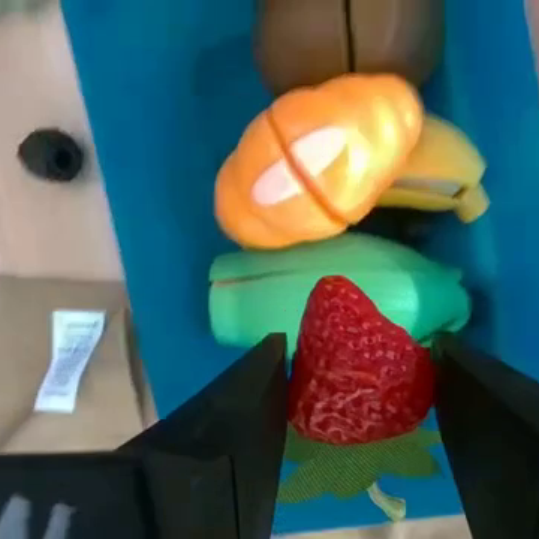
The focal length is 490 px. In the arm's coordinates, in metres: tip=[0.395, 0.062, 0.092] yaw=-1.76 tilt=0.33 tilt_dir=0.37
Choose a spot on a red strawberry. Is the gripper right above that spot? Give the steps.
Red strawberry: pixel (361, 381)
Going straight down, the gripper lands at: (366, 352)
Error right in the image ≈ 0.000 m
Error up in the image ≈ -0.001 m
Image right, in the arm's axes = (cos(yaw), sin(yaw)) = (cos(-1.76), sin(-1.76)) = (-0.188, -0.982)
Image up, in the arm's axes = (-sin(yaw), cos(yaw)) = (0.982, -0.188)
Move = error right * image right + error up * image up = 0.000 * (-0.188, -0.982) + (-0.001) * (0.982, -0.188) = (-0.001, 0.000) m
Goal = tip + move = (0.395, 0.062) + (-0.001, 0.000) = (0.394, 0.062) m
Distance to move = sqrt((-0.001)^2 + 0.000^2) = 0.001 m
Lined up (within 0.02 m)? 0.001 < 0.02, so yes
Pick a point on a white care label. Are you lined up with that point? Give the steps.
White care label: pixel (78, 324)
Going straight down, the gripper lands at: (366, 352)
Error right in the image ≈ -0.138 m
Error up in the image ≈ -0.016 m (measured parallel to the ground, though from here the point appears above the landing spot)
Image right, in the arm's axes = (cos(yaw), sin(yaw)) = (cos(-1.76), sin(-1.76)) = (-0.188, -0.982)
Image up, in the arm's axes = (-sin(yaw), cos(yaw)) = (0.982, -0.188)
Move = error right * image right + error up * image up = -0.138 * (-0.188, -0.982) + (-0.016) * (0.982, -0.188) = (0.010, 0.139) m
Goal = tip + move = (0.395, 0.062) + (0.010, 0.139) = (0.405, 0.201) m
Distance to move = sqrt(0.010^2 + 0.139^2) = 0.139 m
Lined up (within 0.02 m)? 0.139 >= 0.02, so no
